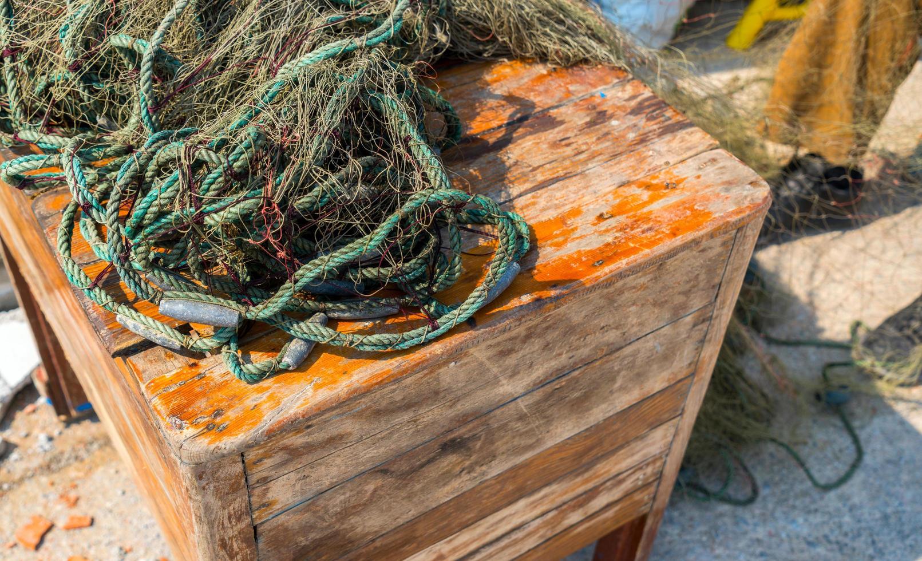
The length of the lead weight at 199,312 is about six centimetres.
